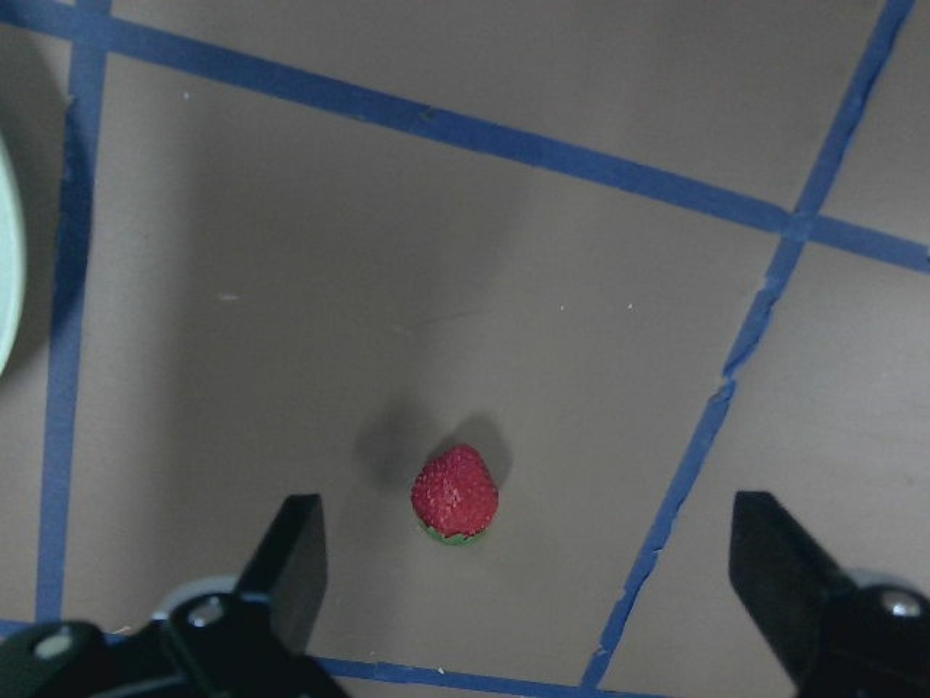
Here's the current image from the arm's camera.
From the fingertips, the distance to the plate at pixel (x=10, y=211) comes to 6.5 in.
The distance separating the strawberry from the fingertips is 3.7 in.
